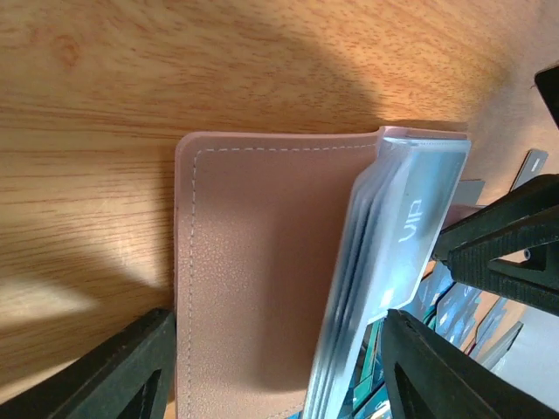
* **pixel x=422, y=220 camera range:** 16.0 cm
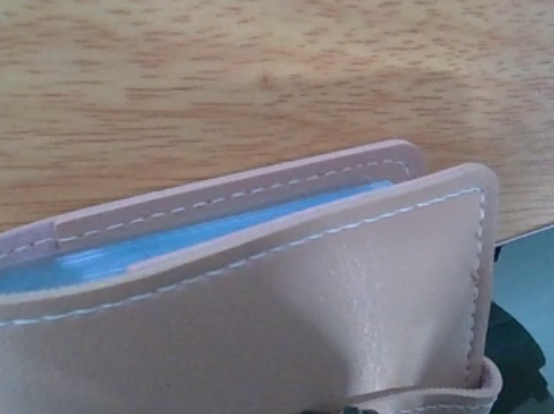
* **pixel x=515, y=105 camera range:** 11.1 cm
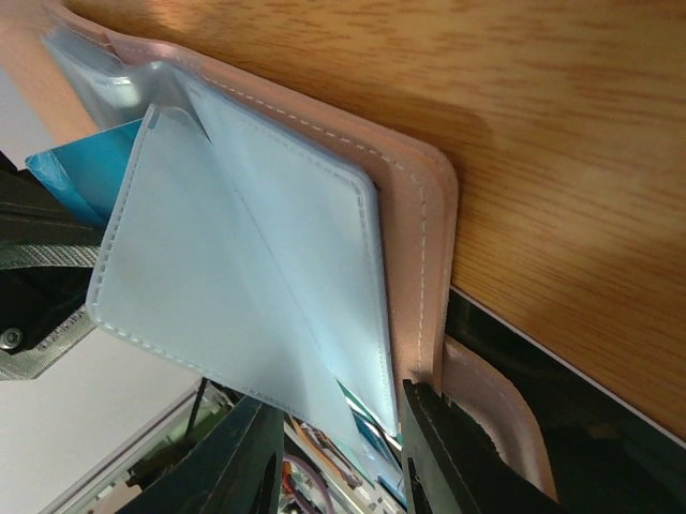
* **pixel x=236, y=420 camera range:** 7.3 cm
